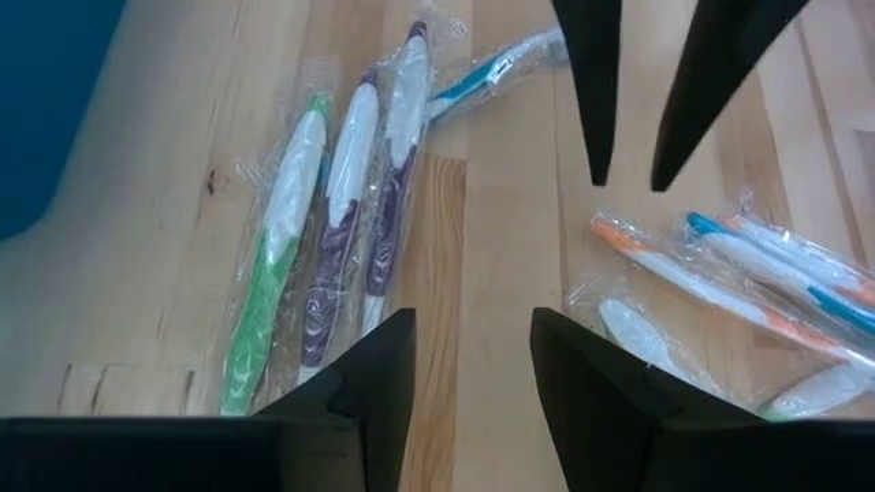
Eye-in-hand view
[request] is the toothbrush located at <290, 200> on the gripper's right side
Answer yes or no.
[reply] no
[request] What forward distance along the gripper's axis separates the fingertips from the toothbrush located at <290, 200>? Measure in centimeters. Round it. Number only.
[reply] 6
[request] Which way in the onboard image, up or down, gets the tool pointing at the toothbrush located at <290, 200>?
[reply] up
